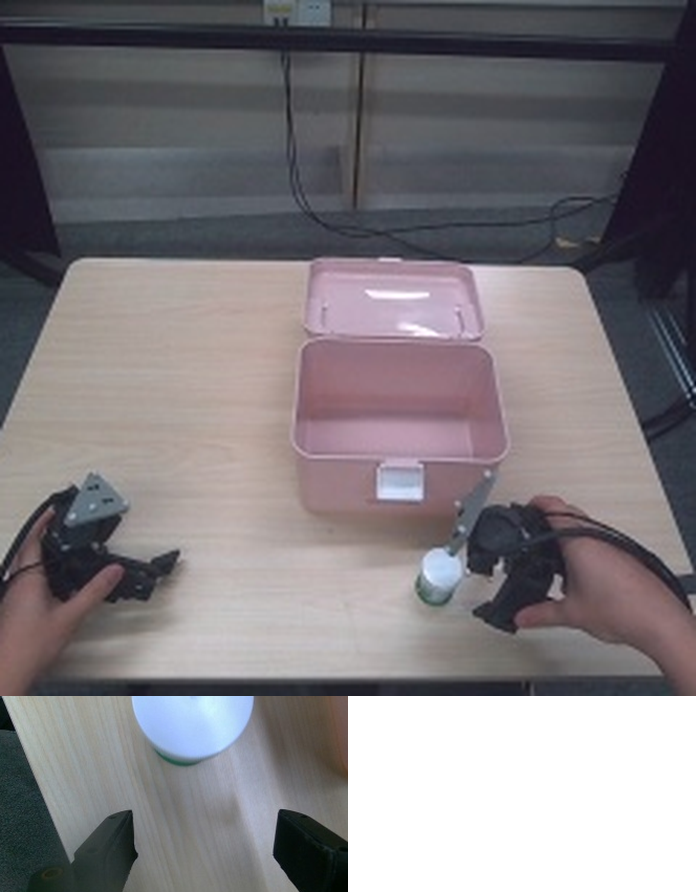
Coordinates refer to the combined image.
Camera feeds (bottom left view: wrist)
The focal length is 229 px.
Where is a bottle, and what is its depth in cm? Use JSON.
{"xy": [193, 720], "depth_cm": 7.2}
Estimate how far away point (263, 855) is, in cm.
14.2
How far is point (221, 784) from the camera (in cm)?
13.4
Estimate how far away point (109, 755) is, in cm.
12.9
